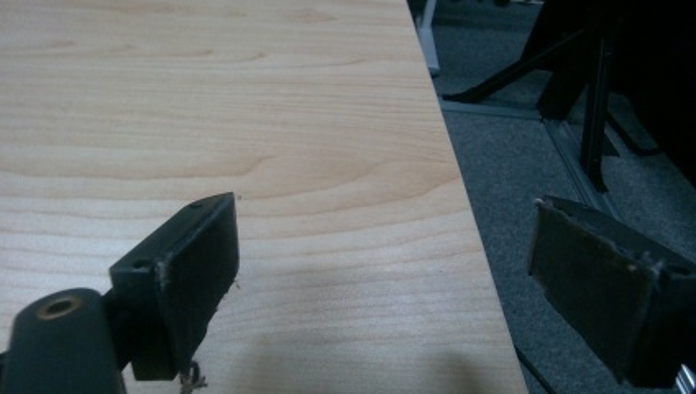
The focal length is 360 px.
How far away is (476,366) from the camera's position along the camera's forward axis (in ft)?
0.38

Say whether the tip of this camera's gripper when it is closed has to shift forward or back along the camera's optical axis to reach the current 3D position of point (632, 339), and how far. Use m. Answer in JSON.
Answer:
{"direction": "back", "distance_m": 0.049}

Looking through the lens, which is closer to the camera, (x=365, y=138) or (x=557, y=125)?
(x=365, y=138)

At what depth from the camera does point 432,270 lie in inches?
5.41

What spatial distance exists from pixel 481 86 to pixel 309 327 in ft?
3.67

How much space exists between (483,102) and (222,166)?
1111mm

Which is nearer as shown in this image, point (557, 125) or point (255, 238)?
point (255, 238)

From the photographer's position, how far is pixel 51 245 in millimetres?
131

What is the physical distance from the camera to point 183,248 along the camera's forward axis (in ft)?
0.22

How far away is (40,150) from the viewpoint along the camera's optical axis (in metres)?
0.16

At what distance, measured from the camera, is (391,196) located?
16.0 centimetres

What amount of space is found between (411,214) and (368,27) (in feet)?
0.58

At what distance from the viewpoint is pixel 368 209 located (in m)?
0.15

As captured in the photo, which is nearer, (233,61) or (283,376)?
(283,376)

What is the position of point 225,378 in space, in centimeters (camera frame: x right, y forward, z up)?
(-3.7, 10.7, -5.5)

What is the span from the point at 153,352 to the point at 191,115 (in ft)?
0.48

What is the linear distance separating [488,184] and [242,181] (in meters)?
0.89

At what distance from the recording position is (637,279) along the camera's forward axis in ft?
0.20

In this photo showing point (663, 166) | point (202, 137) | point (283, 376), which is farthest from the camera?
point (663, 166)

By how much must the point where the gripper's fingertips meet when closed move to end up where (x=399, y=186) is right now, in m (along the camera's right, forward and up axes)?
(0.015, 0.052, 0.011)

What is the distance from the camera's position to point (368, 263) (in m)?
0.14

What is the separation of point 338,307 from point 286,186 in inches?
2.38

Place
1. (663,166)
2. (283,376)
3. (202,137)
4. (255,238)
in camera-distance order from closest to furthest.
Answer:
(283,376)
(255,238)
(202,137)
(663,166)

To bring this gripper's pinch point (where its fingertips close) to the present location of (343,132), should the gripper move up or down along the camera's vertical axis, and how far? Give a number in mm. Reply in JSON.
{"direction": "up", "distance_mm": 40}

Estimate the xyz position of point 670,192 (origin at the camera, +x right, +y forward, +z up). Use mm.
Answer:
(892, 978, 10)

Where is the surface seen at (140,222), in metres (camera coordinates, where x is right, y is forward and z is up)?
(-0.082, 0.140, -0.010)

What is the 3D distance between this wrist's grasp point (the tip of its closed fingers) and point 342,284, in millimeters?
33
